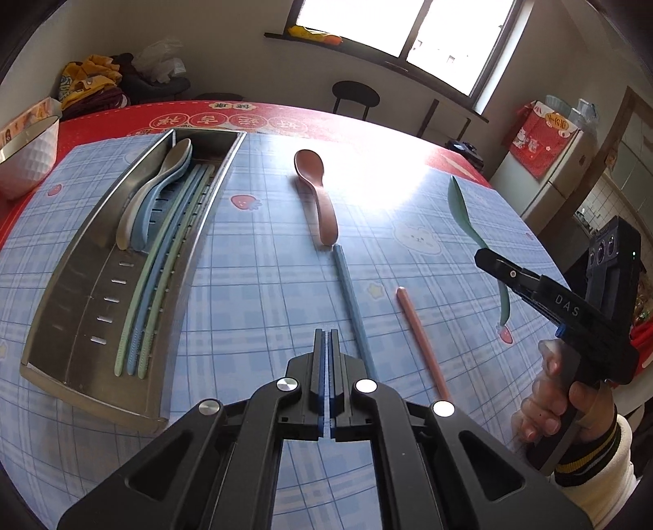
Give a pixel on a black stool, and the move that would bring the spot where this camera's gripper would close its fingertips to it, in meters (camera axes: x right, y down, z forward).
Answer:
(355,96), offset (0.152, -0.900, 0.889)

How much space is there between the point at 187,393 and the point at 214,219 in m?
0.144

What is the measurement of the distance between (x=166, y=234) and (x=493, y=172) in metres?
2.313

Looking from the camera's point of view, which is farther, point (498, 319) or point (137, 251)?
point (498, 319)

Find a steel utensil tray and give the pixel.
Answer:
[61,302]

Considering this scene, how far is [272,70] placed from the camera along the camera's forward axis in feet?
2.891

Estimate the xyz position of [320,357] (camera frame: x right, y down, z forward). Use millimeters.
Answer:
(-2, 35, 98)

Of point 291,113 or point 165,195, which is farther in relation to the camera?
point 291,113

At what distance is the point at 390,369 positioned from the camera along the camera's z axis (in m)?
0.161

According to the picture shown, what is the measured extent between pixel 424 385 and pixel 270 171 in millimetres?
266

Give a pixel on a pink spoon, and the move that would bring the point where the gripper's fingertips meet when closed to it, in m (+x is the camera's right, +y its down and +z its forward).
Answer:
[327, 219], offset (0.003, -0.081, 0.088)

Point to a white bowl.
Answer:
(24, 158)

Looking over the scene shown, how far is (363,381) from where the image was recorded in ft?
0.265

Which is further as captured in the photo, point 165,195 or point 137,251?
point 165,195

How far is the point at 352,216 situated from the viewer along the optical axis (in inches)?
10.21

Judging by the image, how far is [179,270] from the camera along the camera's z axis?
11.7cm

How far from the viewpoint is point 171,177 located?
7.57 inches

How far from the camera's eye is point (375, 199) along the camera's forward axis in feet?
0.974

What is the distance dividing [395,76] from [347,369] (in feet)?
4.888

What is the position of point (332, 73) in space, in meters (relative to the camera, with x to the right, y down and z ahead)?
(0.039, -0.978, 0.963)

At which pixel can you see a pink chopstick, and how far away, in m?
(422,338), 0.178 m

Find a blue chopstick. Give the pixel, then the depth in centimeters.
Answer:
(352, 309), 18.2 centimeters

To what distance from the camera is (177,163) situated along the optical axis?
7.81 inches
